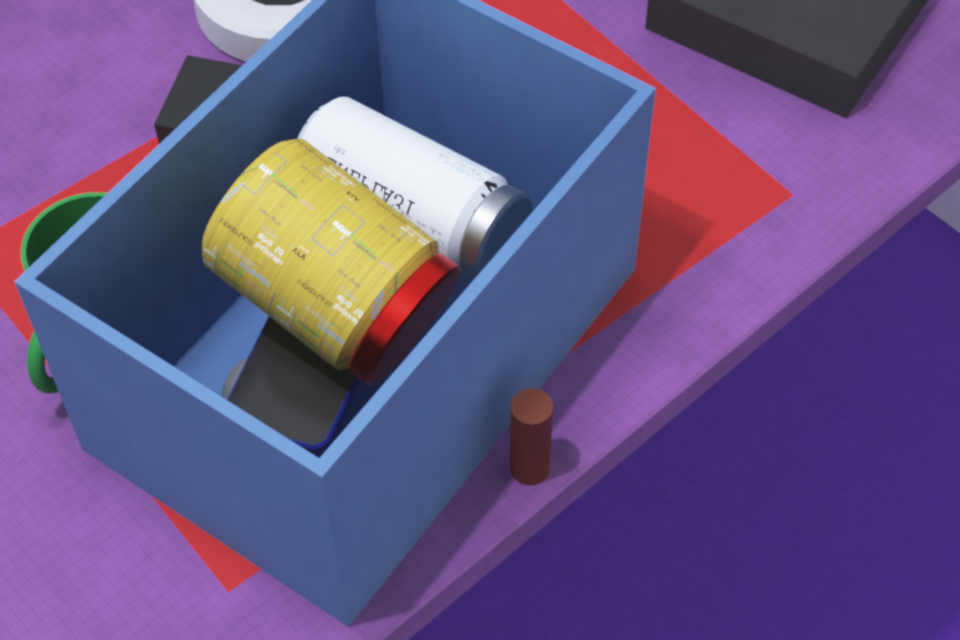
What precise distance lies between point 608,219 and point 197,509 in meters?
0.288

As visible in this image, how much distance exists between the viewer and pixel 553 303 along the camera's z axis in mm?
957

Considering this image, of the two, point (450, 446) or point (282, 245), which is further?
point (450, 446)

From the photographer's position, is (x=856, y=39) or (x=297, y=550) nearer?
(x=297, y=550)

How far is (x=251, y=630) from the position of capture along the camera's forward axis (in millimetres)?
926

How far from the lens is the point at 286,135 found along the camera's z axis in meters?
1.003

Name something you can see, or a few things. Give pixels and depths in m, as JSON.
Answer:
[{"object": "jar", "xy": [422, 181], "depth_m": 0.936}]

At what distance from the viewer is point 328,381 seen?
3.054 ft

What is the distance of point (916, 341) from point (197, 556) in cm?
137.0

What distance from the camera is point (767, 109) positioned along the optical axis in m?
1.142

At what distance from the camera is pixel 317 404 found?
924mm

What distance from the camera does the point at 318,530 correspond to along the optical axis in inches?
33.17

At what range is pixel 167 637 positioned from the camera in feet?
3.032

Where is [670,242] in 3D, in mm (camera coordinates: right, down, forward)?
(123, -50, 1077)

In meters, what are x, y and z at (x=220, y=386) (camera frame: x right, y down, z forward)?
(-0.158, 0.040, 1.014)

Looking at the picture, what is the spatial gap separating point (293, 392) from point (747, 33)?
42.0 centimetres

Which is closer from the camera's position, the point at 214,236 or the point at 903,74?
the point at 214,236

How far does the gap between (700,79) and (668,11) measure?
0.172ft
